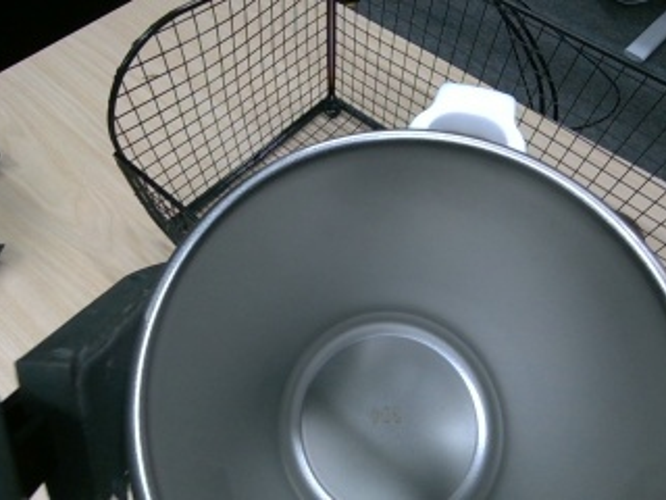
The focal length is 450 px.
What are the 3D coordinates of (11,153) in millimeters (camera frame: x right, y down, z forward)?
(-283, -85, 411)

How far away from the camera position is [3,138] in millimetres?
418

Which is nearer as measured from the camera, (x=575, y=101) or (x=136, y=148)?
(x=136, y=148)

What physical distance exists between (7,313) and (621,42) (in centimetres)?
167.3

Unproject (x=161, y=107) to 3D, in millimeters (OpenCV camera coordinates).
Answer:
(-162, -135, 436)

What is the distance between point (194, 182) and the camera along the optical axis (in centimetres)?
39.4

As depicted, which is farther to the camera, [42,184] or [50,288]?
[42,184]

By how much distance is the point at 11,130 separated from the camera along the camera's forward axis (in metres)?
0.42

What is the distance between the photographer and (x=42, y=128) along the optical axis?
425 mm

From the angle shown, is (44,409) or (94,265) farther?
(94,265)

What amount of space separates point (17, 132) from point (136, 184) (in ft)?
0.69

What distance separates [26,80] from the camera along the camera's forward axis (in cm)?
45.3

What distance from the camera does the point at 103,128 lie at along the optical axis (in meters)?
0.42

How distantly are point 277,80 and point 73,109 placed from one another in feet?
0.63

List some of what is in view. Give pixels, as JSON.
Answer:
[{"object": "steel cup", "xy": [425, 323]}, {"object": "white handle", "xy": [469, 113]}]

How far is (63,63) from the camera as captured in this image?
46.4 centimetres

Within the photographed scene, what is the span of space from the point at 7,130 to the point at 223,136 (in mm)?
196

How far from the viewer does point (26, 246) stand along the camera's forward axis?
1.200ft
